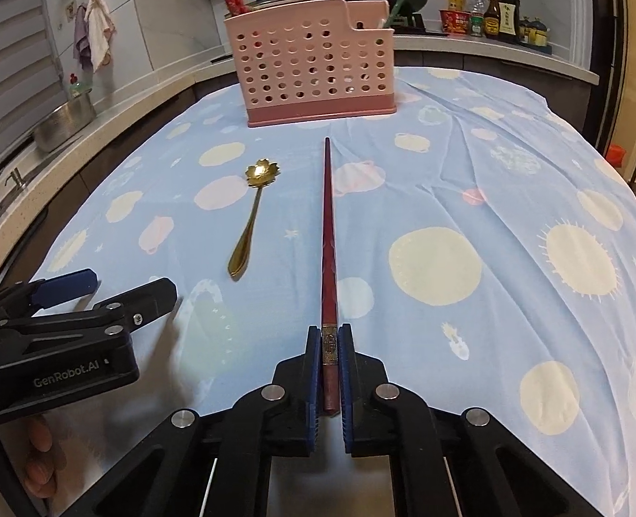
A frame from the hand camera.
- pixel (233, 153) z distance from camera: 0.28 meters
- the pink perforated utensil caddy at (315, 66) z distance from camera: 0.27 meters
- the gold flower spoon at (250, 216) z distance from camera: 0.20 meters
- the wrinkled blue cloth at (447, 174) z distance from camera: 0.20 meters
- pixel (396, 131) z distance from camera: 0.27 meters
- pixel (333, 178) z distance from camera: 0.22 meters
